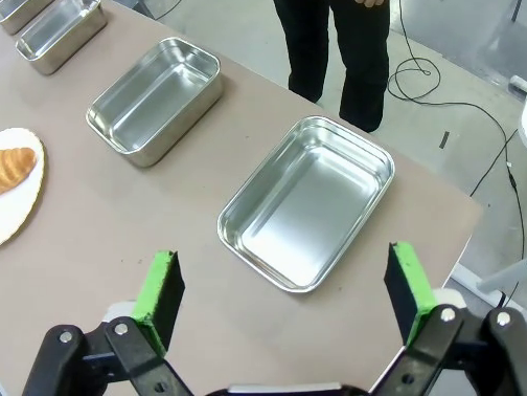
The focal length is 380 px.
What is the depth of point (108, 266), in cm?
43.2
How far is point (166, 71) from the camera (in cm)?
57.3
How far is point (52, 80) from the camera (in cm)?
62.5
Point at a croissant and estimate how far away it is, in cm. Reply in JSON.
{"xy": [6, 168], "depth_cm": 48.6}
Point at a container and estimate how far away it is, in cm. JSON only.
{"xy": [292, 220], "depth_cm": 43.4}
